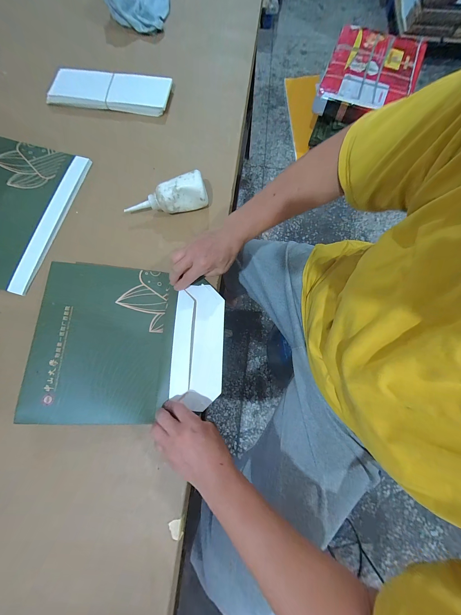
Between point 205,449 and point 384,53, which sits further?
point 384,53

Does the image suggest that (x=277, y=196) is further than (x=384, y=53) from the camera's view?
No

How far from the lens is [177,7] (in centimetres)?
59.1

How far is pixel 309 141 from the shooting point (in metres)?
1.22

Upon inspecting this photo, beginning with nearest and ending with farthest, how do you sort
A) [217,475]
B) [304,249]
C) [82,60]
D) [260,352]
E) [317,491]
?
[217,475] → [317,491] → [304,249] → [82,60] → [260,352]

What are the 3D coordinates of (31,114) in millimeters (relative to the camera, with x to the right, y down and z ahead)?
(-464, -450, 533)

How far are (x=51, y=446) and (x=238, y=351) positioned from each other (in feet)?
2.52

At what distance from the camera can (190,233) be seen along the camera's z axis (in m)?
0.46

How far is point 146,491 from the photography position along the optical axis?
1.193 feet

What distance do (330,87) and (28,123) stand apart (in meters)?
1.26

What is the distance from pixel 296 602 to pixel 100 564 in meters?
0.30

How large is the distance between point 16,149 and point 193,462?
711mm

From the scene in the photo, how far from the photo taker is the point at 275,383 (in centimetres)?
103.5

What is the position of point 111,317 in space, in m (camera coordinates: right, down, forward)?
(-0.210, 0.017, 0.404)

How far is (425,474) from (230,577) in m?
0.31

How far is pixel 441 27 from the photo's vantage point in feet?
4.01

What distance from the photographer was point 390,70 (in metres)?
1.10

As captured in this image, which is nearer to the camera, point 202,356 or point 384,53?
point 202,356

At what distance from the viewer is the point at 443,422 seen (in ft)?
0.55

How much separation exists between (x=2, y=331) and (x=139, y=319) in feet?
0.85

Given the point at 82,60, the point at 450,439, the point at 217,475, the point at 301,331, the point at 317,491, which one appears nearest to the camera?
the point at 450,439

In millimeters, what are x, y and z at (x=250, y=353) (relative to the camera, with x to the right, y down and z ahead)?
(95, 215, 1075)

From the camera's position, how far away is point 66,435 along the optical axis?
0.38 meters
